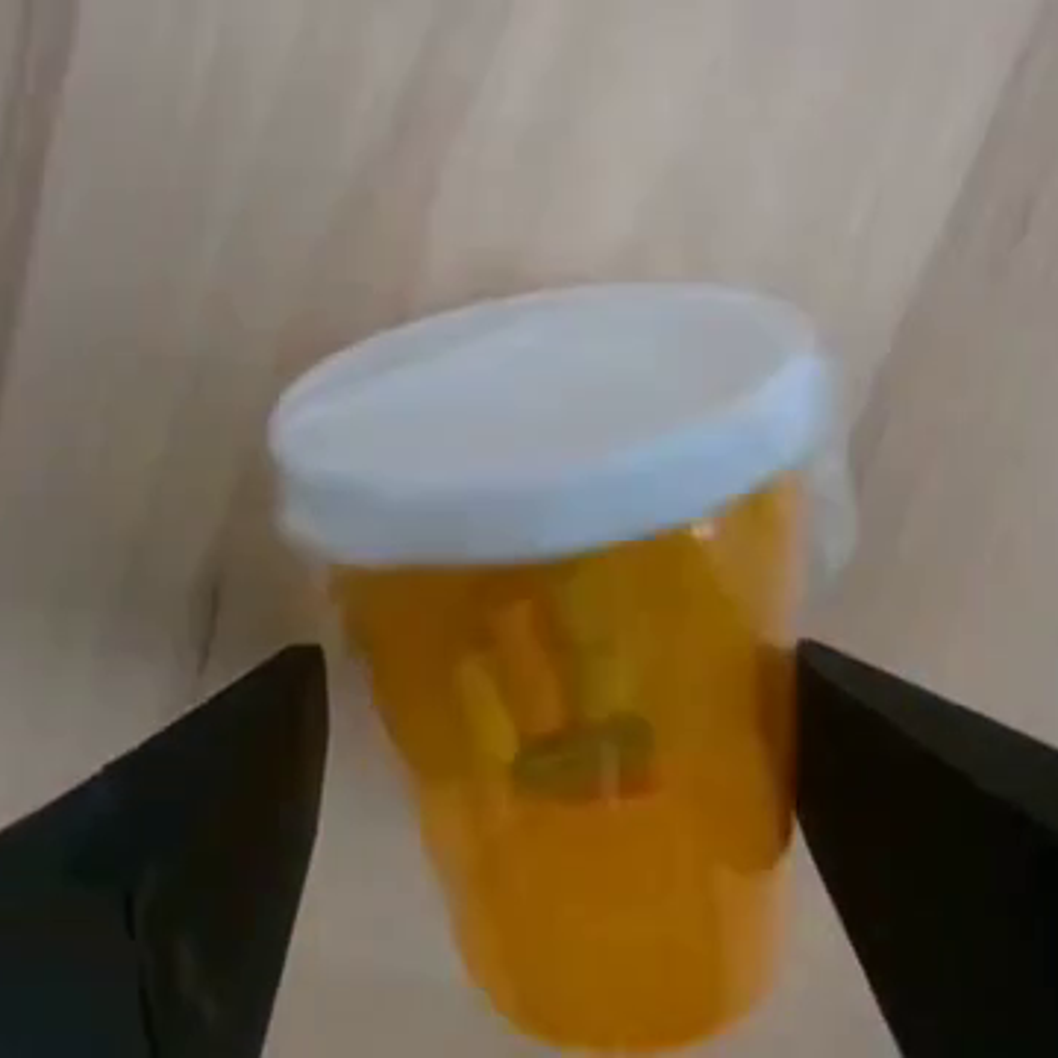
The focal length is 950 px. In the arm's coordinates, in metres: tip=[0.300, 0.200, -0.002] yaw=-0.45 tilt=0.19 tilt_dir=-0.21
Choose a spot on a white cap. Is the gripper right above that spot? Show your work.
White cap: at (556, 421)
Where the gripper would land: (555, 689)
Error right in the picture ≈ -0.006 m
Error up in the picture ≈ 0.035 m
Picture right, in the arm's axes = (cos(yaw), sin(yaw)) = (cos(-0.45), sin(-0.45)) = (0.900, -0.435)
Picture up, in the arm's axes = (-sin(yaw), cos(yaw)) = (0.435, 0.900)
Move = error right × picture right + error up × picture up = -0.006 × (0.900, -0.435) + 0.035 × (0.435, 0.900) = (0.010, 0.034) m
Goal = tip + move = (0.300, 0.200) + (0.010, 0.034) = (0.310, 0.234) m
Length of the move = √(0.010² + 0.034²) = 0.035 m
Lined up (within 0.02 m)? 0.035 ≥ 0.02, so no
